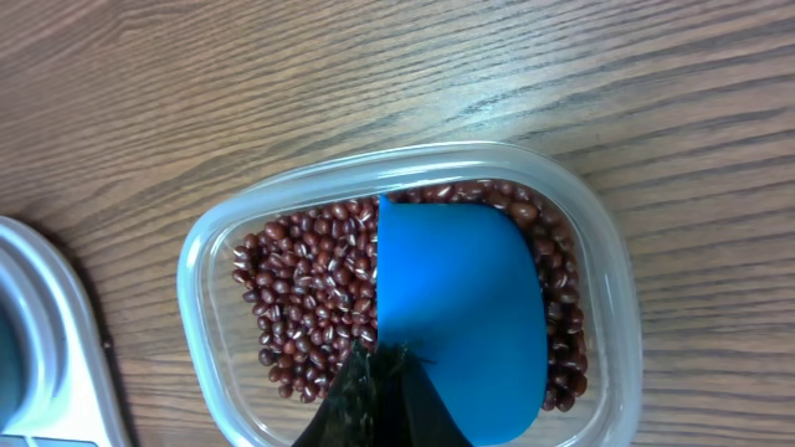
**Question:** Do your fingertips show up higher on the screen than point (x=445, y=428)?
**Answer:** Yes.

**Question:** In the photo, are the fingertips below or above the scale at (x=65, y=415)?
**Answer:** In the photo, the fingertips are above the scale at (x=65, y=415).

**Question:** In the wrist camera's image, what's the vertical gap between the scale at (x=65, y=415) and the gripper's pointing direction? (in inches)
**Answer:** Nudge it 6.4 inches down.

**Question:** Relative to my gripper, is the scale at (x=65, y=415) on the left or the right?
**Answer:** For the scale at (x=65, y=415), it's left.

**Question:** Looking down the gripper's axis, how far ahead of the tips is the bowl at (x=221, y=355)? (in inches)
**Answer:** The bowl at (x=221, y=355) is 2.1 inches ahead.

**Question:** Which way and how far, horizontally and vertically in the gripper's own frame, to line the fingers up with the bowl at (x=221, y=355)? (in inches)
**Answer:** Go 2.8 inches left and 1.9 inches down.

